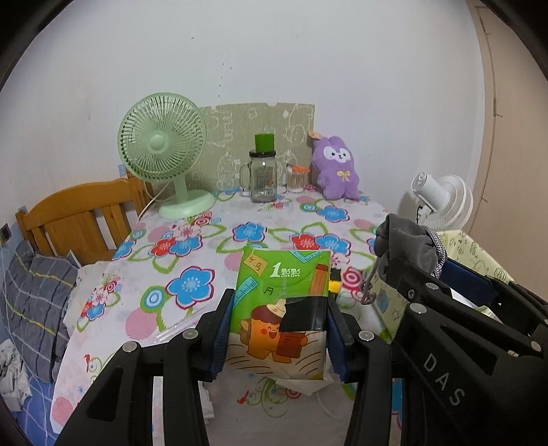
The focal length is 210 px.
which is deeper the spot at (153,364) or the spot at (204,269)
I think the spot at (204,269).
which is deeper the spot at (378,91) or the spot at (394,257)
I think the spot at (378,91).
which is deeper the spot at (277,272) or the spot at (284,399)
I think the spot at (284,399).
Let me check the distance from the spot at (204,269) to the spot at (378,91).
I get 0.800 meters.
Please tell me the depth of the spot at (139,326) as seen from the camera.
It's about 0.238 meters away.
